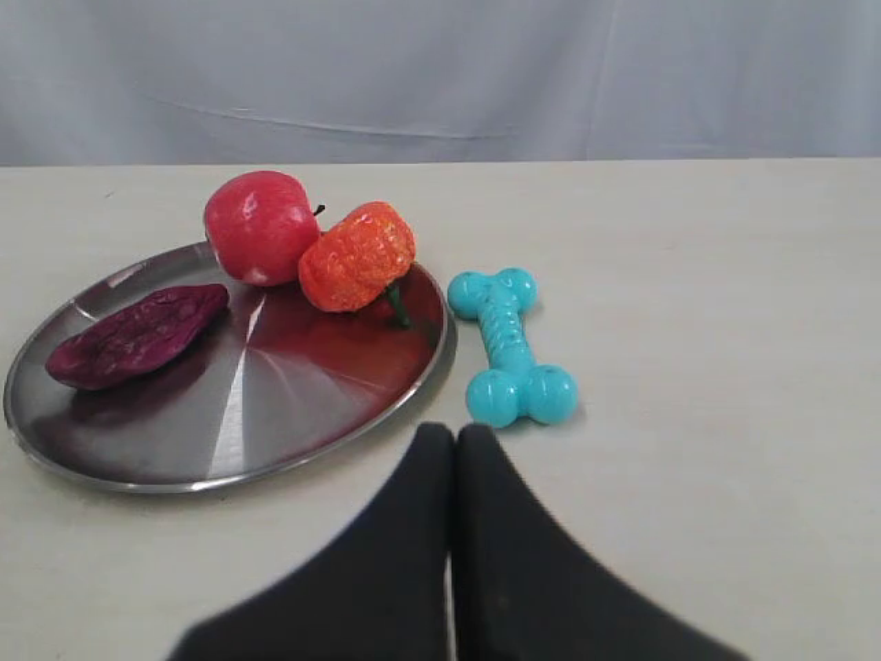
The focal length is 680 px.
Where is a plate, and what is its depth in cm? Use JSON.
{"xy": [220, 433], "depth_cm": 37.9}
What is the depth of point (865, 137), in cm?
94.5
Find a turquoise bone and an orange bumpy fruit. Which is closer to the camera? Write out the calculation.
Turquoise bone: pixel (510, 349), depth ≈ 38.8 cm
Orange bumpy fruit: pixel (357, 256), depth ≈ 43.7 cm
Depths: 38.8 < 43.7
Closer: turquoise bone
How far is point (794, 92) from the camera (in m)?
0.942
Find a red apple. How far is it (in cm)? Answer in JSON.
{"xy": [259, 227], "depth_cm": 46.1}
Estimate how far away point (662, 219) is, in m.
0.563
